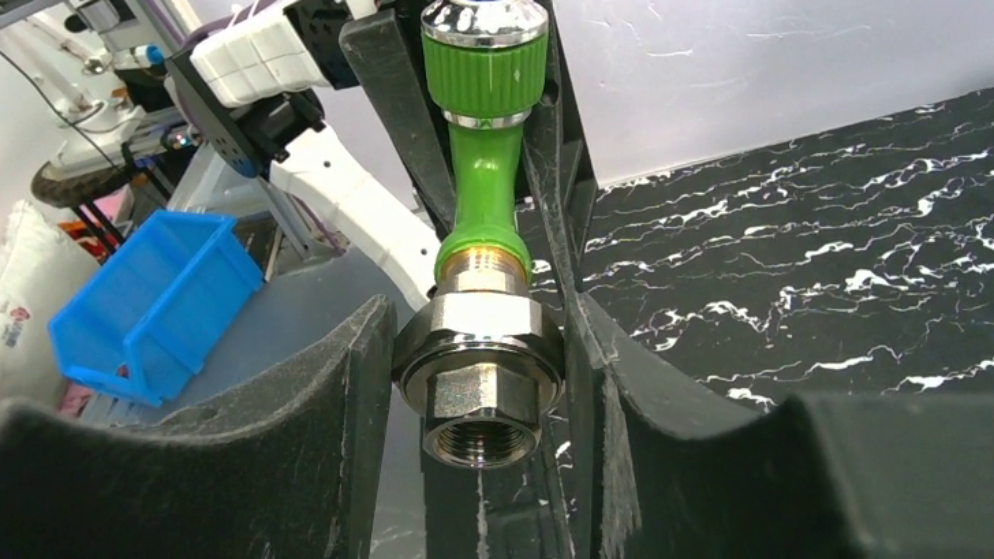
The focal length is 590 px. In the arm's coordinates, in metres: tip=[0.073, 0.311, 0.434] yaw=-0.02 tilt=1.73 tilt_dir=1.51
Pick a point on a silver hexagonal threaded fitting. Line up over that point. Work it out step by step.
Silver hexagonal threaded fitting: pixel (479, 341)
Where the gripper would land: (480, 307)
Error right in the image ~ 0.002 m
Error up in the image ~ -0.018 m
Image right, in the arm's axes = (cos(yaw), sin(yaw)) = (cos(-0.02), sin(-0.02)) = (1.000, -0.020)
Image up, in the arm's axes = (-sin(yaw), cos(yaw)) = (0.020, 1.000)
Move = error right * image right + error up * image up = 0.002 * (1.000, -0.020) + (-0.018) * (0.020, 1.000) = (0.002, -0.018) m
Goal = tip + move = (0.073, 0.311) + (0.002, -0.018) = (0.075, 0.293) m
Distance to move = sqrt(0.002**2 + (-0.018)**2) = 0.018 m
Lined up before the move (within 0.02 m)? 0.018 < 0.02, so yes
